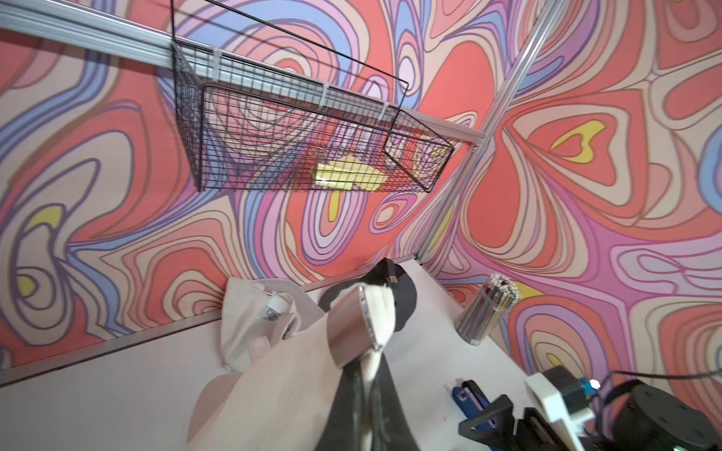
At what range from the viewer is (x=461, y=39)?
0.564 m

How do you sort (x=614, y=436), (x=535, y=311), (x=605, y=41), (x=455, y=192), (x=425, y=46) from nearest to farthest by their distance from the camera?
(x=614, y=436)
(x=425, y=46)
(x=605, y=41)
(x=535, y=311)
(x=455, y=192)

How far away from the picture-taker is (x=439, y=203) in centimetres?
91.1

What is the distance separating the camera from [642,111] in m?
0.545

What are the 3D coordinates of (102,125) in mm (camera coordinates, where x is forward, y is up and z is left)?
(305, 109, 315)

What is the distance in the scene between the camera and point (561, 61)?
2.112 feet

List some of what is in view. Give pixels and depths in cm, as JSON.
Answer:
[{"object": "silvery buckle", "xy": [350, 324], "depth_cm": 8.6}]

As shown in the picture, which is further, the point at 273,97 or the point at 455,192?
the point at 455,192

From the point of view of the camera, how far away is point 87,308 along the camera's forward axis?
15.64 inches

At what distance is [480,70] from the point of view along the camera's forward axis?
650 mm

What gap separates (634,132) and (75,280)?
1.073 meters

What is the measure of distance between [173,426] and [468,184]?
0.891 meters

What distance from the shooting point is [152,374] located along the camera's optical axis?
411 mm

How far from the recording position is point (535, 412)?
1.057ft

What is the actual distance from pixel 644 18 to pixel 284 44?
74.8 centimetres

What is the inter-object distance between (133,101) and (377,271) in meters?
0.585

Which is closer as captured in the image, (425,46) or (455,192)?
(425,46)

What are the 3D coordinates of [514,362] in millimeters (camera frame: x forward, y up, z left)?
(781, -408, -469)
